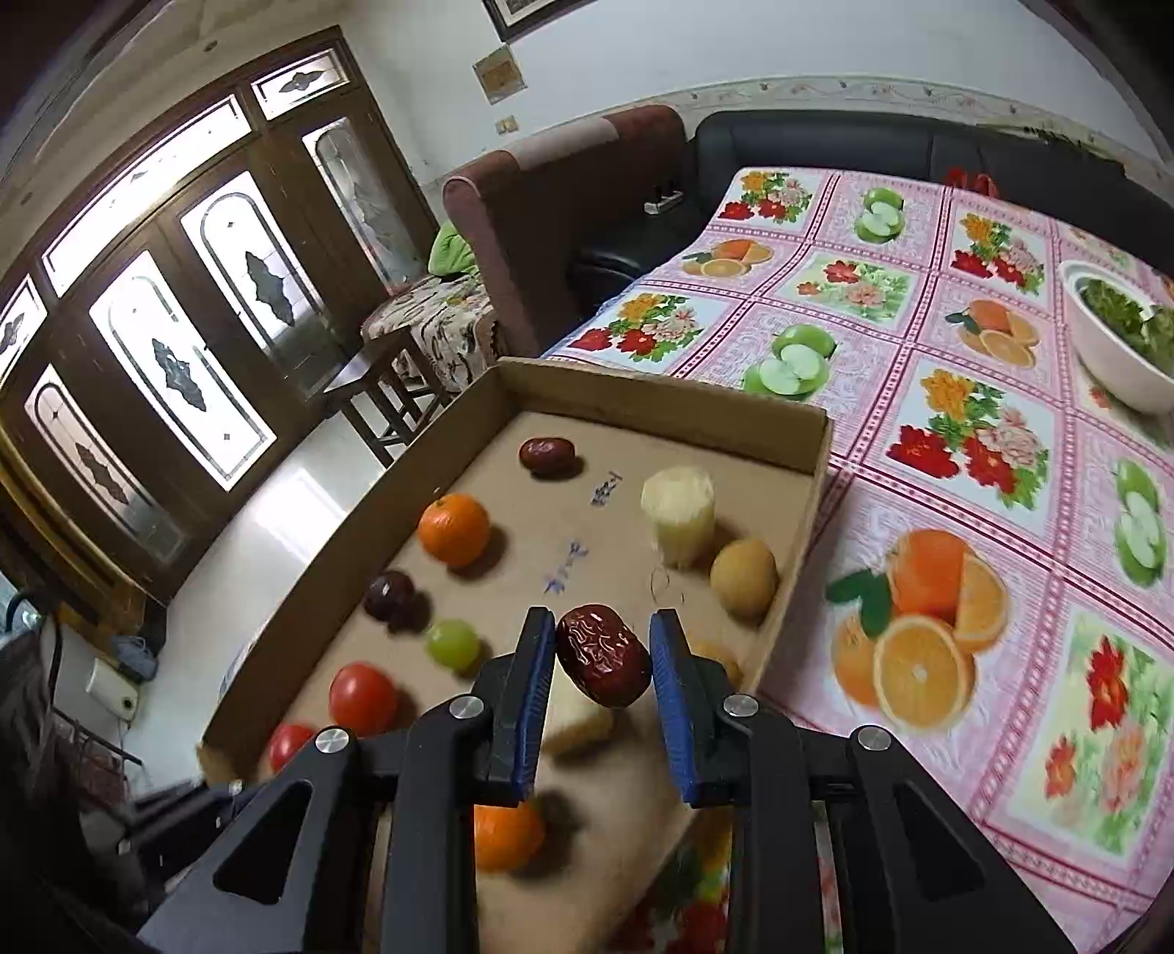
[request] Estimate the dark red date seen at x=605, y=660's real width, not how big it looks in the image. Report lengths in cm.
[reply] about 2.1 cm
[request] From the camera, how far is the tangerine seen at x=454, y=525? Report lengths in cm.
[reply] about 20.2 cm
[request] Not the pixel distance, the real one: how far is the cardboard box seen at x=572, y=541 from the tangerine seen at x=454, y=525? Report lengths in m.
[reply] about 0.056 m
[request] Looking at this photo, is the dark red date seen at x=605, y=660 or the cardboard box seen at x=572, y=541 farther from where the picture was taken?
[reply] the cardboard box
